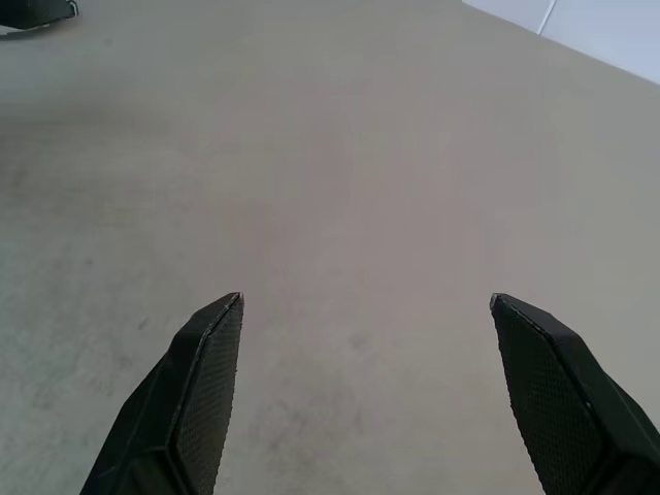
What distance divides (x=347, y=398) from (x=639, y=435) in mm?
107

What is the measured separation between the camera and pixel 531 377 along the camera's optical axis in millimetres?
83

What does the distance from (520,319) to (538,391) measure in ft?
0.052

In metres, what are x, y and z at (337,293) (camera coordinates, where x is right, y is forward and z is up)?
(0.006, 0.192, -0.021)

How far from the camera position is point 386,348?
0.561 feet

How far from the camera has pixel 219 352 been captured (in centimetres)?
8.4

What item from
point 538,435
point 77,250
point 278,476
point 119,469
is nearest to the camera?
point 119,469

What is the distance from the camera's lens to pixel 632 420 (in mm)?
64

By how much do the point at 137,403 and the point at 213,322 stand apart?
23mm

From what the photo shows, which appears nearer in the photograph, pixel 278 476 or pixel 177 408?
pixel 177 408

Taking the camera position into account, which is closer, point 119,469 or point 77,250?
point 119,469

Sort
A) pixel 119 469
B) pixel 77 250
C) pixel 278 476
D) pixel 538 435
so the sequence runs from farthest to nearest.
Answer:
pixel 77 250, pixel 278 476, pixel 538 435, pixel 119 469

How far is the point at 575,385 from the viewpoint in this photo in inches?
2.73

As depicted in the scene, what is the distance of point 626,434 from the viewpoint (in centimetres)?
6.1

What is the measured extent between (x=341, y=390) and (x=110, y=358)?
9.4 cm

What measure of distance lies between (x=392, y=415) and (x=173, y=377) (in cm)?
10.4

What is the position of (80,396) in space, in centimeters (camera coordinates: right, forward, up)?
(-9.3, 15.4, -5.7)

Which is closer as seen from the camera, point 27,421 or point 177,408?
point 177,408

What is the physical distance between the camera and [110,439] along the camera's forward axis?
0.205 feet

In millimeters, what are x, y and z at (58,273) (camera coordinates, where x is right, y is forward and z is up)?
(-122, 185, -12)

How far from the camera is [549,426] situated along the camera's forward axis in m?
0.075

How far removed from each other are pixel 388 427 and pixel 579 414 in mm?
92

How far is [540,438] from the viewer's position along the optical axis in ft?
0.256
